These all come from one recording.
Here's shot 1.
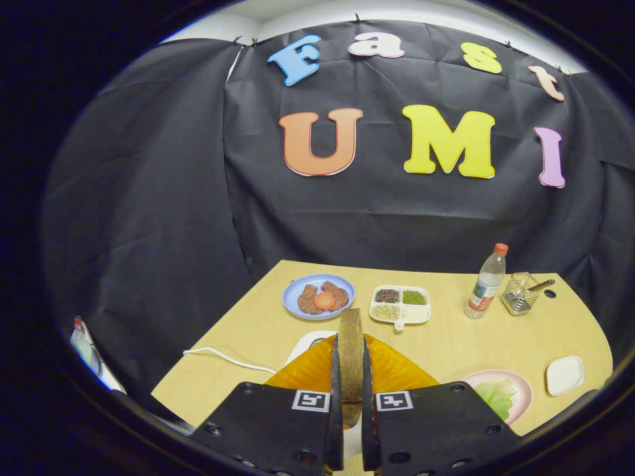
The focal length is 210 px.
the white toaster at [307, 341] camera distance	400 mm
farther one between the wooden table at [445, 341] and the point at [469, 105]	the point at [469, 105]
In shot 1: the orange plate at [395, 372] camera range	82 mm
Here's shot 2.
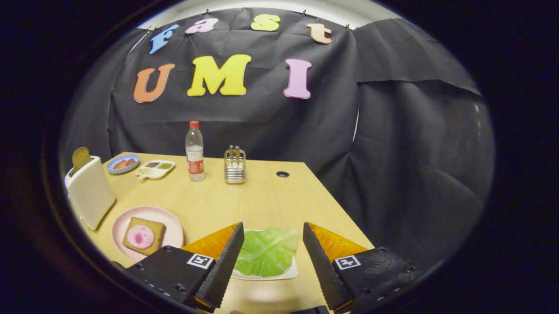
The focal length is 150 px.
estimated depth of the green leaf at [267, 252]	215 mm
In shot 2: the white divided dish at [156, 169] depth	452 mm
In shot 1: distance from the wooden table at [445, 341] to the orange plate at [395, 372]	420 mm
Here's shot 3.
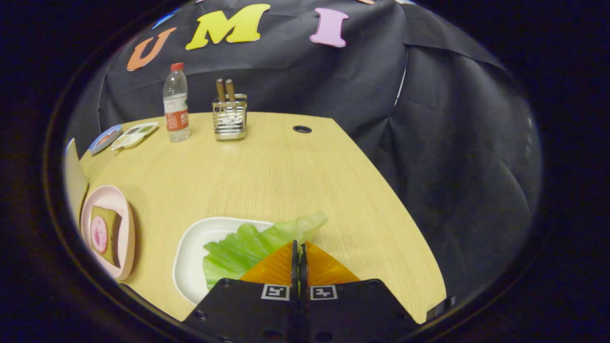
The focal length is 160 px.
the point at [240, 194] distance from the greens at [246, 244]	104 mm
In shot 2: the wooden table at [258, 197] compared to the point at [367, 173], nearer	the wooden table at [258, 197]
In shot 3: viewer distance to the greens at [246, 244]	145 mm
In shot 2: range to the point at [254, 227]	305 mm
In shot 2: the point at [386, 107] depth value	614 mm
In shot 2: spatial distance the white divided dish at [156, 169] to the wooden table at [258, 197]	465 mm
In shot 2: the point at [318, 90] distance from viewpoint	794 mm
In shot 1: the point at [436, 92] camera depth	514 mm
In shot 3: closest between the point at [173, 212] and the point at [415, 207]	the point at [173, 212]
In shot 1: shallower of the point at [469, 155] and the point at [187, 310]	the point at [469, 155]
